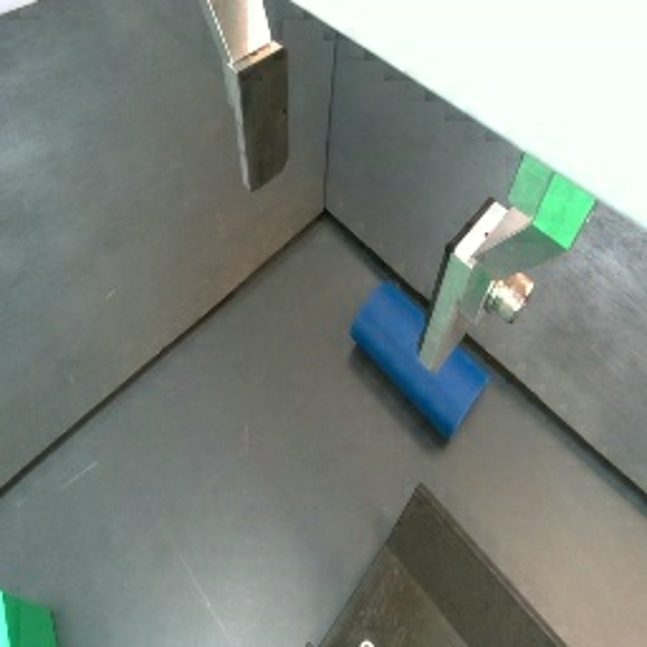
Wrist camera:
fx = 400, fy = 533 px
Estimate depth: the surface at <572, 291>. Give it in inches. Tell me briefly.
Looks like 11.8 in.
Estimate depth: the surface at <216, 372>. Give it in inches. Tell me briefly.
Looks like 13.0 in.
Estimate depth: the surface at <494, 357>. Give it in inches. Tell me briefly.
Looks like 12.8 in.
